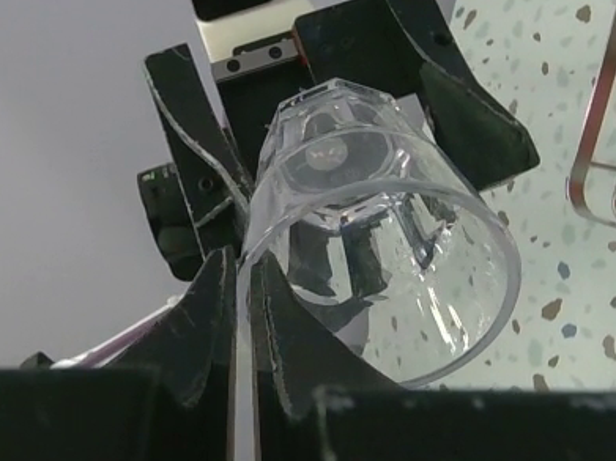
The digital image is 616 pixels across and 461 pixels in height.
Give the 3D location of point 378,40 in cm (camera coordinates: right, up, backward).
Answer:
(3.1, 8.5, -27.6)

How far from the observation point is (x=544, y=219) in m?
0.586

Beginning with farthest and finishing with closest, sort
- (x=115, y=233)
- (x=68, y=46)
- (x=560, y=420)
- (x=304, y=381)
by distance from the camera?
(x=115, y=233) > (x=68, y=46) > (x=304, y=381) > (x=560, y=420)

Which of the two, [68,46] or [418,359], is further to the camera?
[68,46]

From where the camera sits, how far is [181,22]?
0.683 metres

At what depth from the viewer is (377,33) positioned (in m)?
0.276

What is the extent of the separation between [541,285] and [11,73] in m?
0.577

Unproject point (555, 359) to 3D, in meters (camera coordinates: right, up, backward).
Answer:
(0.210, -0.110, -0.557)

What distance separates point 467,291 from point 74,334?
672 millimetres

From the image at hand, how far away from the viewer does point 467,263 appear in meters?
0.177

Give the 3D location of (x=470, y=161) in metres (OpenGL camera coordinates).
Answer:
(0.059, 0.025, -0.231)

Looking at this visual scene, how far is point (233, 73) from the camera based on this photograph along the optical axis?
0.277m

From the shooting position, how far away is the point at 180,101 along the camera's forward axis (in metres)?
0.244

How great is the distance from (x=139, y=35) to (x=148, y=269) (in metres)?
0.281

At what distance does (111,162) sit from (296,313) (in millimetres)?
650

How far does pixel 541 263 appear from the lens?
58.4cm

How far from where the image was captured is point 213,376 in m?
0.076

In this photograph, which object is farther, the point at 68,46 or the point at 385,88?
the point at 68,46

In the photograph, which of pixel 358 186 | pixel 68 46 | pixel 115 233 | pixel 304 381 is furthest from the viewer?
pixel 115 233

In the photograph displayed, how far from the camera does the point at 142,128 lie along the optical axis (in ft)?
2.312

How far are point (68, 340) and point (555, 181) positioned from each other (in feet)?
1.885

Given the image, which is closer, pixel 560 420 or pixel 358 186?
pixel 560 420

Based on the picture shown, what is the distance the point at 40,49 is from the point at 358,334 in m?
0.597
